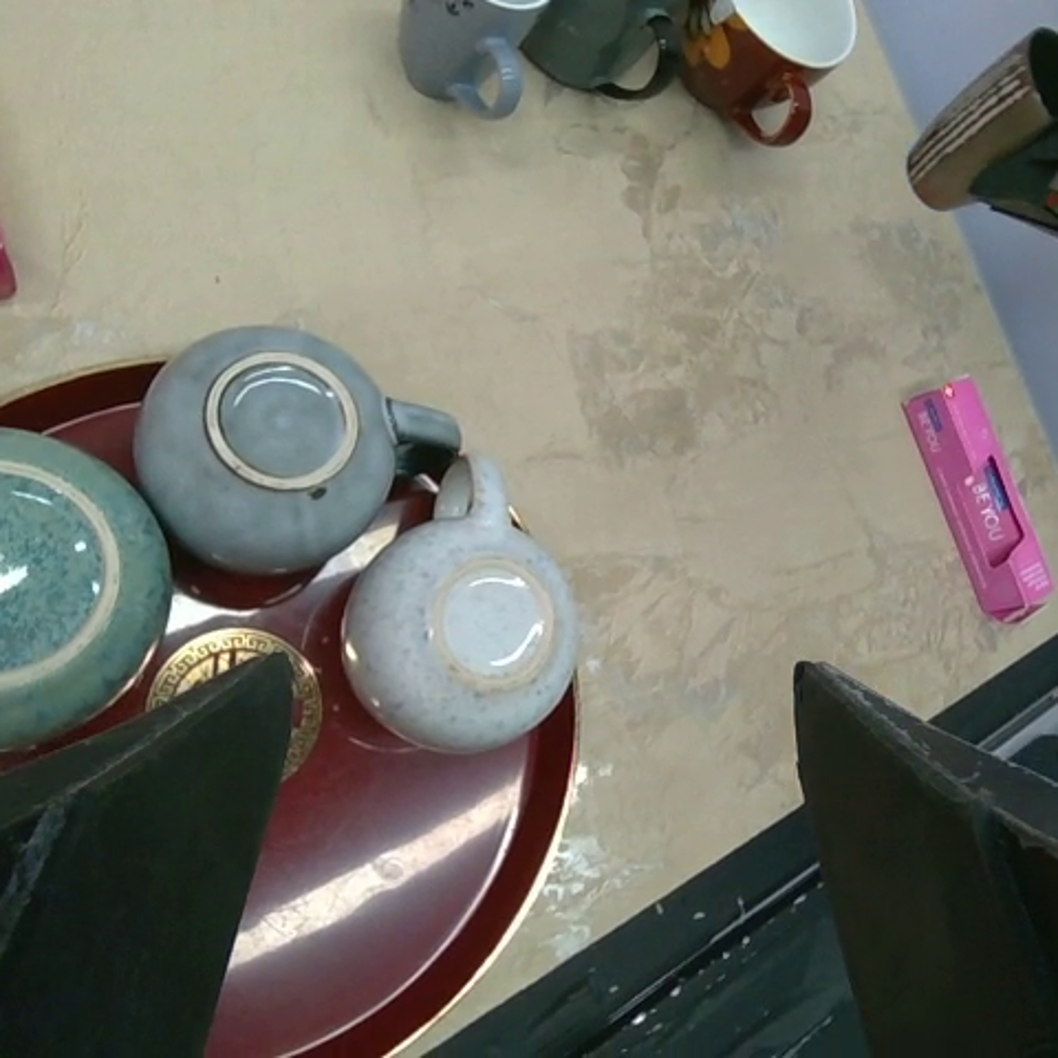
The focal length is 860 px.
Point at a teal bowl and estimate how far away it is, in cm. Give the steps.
Location: (16, 556)
Edge pixels: (19, 430), (19, 748)
Span in pixels = 748 - 430 = 318 px
True span ~ 10.1 cm
Distance = focal length * true span / span in pixels = 860 * 10.1 / 318 = 27.3 cm
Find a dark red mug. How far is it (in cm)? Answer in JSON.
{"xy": [757, 54], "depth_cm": 50.3}
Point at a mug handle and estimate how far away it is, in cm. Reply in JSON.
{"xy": [497, 54], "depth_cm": 41.9}
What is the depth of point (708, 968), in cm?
44.0
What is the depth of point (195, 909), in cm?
11.0
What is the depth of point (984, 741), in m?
0.574
